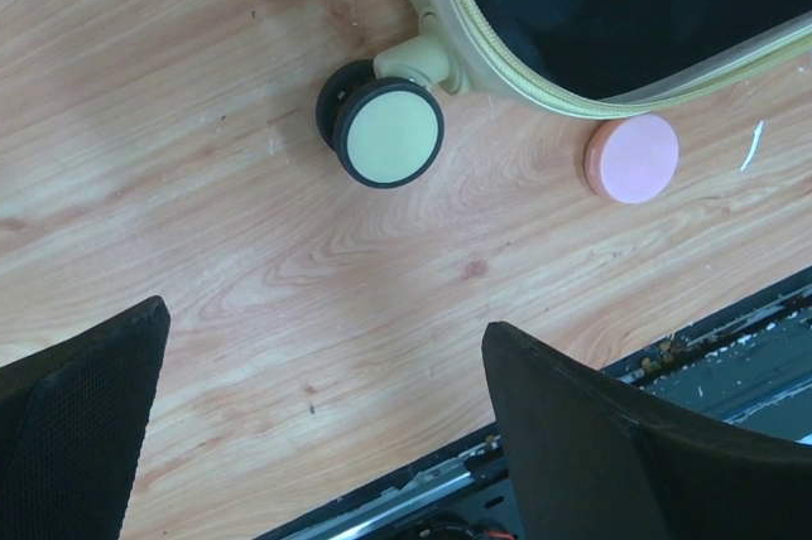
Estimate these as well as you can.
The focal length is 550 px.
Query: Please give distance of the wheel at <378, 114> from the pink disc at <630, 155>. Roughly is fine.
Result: 0.18 m.
